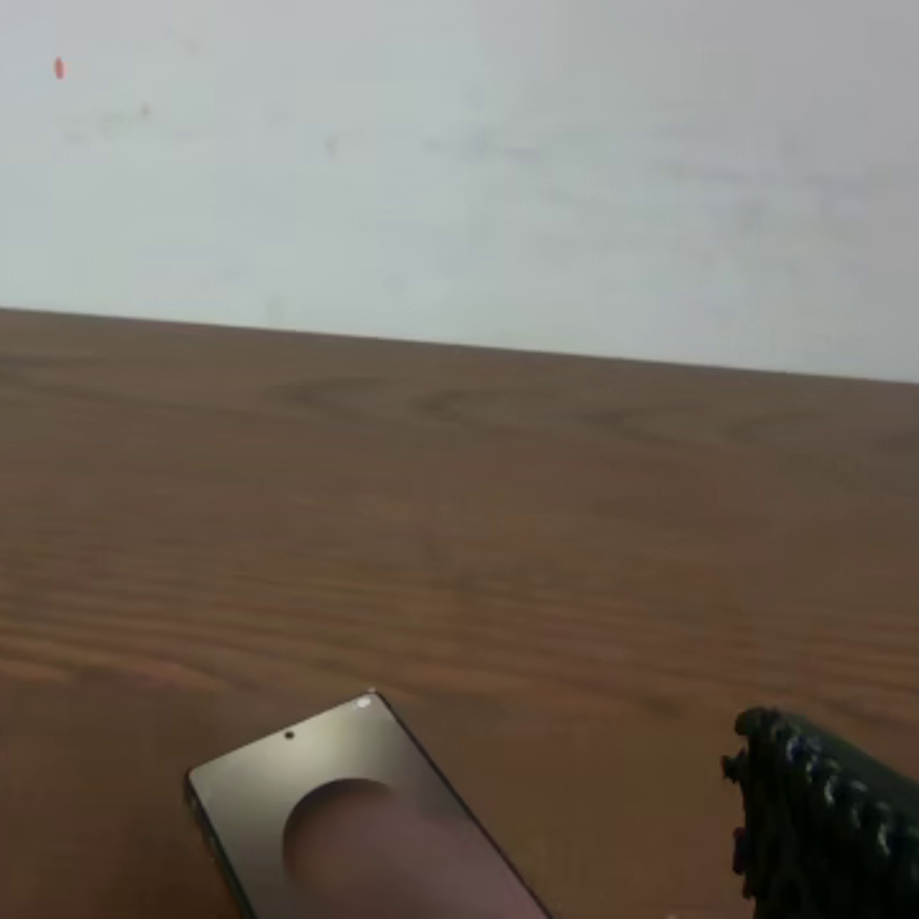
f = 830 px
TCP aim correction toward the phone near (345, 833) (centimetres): 1.2 left; 15.5 down
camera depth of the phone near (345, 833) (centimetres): 26.9
